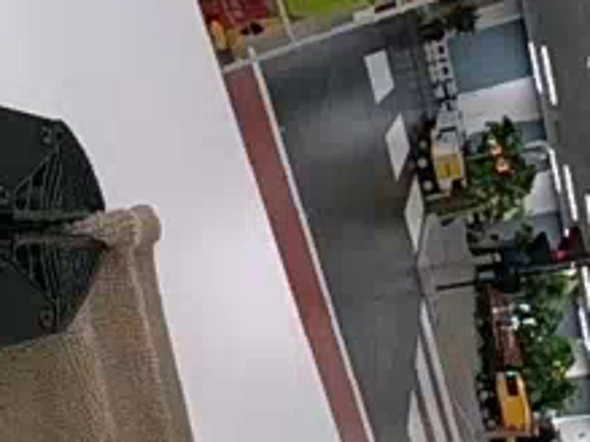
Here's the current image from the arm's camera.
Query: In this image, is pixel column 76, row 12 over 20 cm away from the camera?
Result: yes
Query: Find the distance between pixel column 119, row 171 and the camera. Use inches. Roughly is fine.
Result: 16 in
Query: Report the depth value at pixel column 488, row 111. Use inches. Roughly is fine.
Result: 405 in
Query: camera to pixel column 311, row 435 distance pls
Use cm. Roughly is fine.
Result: 63 cm
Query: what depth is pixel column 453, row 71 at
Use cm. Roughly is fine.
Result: 1042 cm
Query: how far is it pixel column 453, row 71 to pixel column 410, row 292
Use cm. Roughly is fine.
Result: 572 cm
